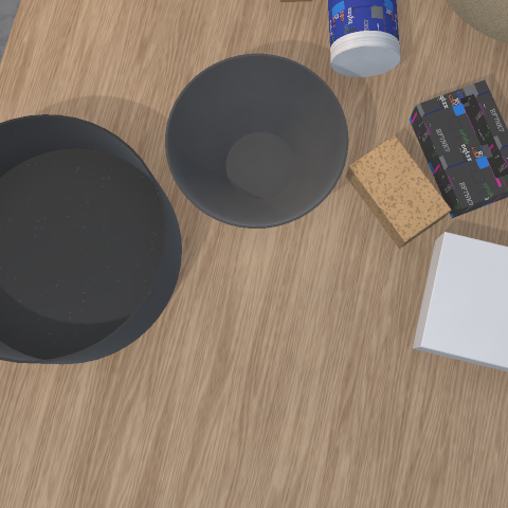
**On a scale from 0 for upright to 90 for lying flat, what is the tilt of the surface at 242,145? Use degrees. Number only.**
89

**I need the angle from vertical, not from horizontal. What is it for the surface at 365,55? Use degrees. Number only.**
0

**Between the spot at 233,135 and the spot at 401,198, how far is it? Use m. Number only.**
0.174

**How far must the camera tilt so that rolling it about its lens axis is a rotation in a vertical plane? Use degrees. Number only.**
79

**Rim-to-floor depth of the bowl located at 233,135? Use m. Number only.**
0.075

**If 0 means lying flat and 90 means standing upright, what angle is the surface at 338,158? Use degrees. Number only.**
68

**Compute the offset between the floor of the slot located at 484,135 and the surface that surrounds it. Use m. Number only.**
0.019

